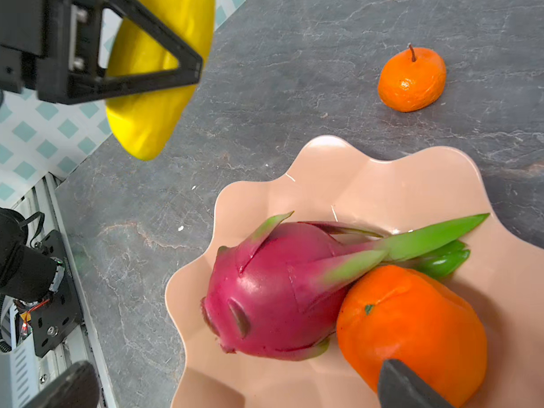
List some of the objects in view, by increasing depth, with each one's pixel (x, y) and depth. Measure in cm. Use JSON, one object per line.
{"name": "orange fruit", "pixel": [408, 316], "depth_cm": 15.5}
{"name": "pink dragon fruit", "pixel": [280, 293], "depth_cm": 17.9}
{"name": "green pepper", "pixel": [439, 263], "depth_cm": 20.2}
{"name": "orange fruit", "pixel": [414, 79], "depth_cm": 28.8}

